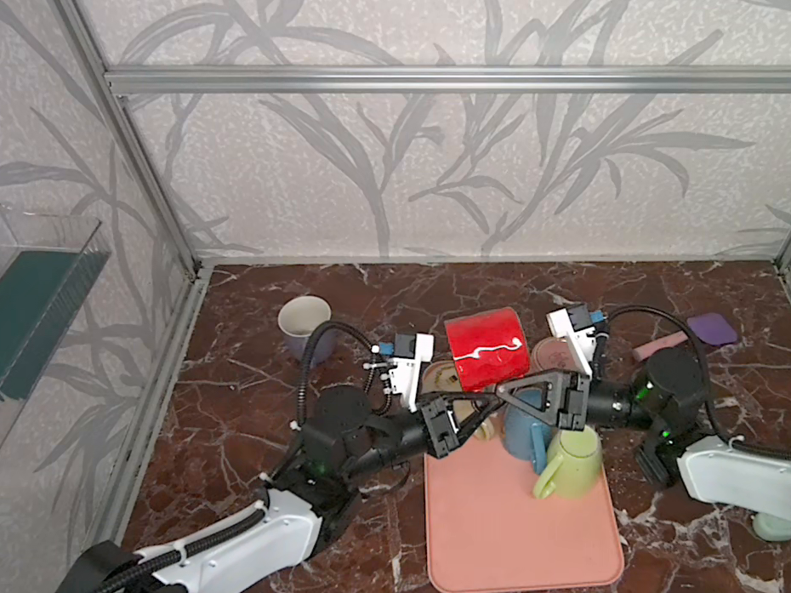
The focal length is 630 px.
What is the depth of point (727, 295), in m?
1.196
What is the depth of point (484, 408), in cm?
73.9
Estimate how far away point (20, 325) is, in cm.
65.9
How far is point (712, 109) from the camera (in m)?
1.041
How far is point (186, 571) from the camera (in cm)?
47.4
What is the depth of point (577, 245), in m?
1.271
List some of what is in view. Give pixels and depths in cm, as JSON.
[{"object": "purple pink spatula", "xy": [712, 327], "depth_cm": 113.7}]
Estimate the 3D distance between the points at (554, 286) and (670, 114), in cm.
36.4
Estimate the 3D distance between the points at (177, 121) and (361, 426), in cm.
70.3
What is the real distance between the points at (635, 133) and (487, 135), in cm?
25.5
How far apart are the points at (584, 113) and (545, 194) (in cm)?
17.4
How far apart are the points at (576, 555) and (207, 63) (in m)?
0.912
